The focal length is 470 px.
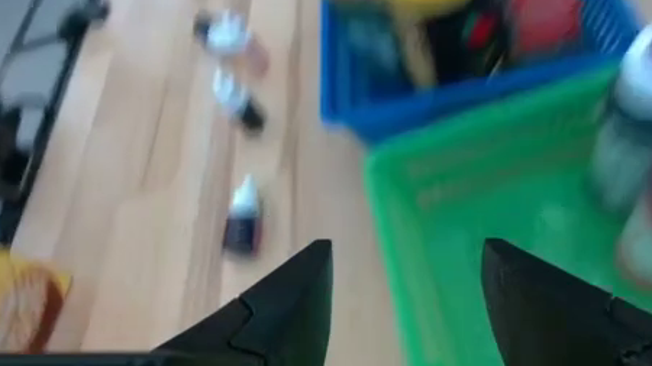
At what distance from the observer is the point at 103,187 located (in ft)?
1.18

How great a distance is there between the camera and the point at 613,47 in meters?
0.21

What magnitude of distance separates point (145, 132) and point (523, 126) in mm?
282

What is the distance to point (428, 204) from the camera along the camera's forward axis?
0.24 m

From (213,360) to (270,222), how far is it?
0.804 ft

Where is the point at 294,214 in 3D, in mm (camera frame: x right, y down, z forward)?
(-18, 19, 284)

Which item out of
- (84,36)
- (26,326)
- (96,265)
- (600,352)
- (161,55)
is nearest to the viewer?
(600,352)

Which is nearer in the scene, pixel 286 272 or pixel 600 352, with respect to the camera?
pixel 600 352

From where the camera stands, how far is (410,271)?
0.20 metres

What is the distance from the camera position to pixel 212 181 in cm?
32.1

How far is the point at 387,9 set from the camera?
0.21 m

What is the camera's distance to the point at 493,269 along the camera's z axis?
0.10m

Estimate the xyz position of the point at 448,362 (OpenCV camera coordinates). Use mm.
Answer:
(51, 74, 189)

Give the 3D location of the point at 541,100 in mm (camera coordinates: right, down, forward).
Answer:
(93, -36, 196)

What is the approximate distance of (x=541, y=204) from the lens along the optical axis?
229 mm

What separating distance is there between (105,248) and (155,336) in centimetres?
8.4

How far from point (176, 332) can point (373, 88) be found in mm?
187

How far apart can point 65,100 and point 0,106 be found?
1.94 inches

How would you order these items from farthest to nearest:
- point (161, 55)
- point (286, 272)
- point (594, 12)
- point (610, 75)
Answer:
point (161, 55) → point (594, 12) → point (610, 75) → point (286, 272)

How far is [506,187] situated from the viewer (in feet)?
0.78

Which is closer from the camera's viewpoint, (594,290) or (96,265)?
(594,290)

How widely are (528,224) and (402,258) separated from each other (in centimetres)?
7.6

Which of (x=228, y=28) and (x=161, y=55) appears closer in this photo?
(x=228, y=28)
